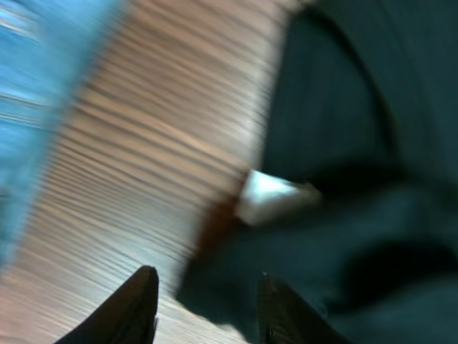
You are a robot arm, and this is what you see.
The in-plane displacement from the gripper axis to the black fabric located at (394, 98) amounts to 92 mm to the right and 38 mm up.
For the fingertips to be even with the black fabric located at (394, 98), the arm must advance 81 mm.
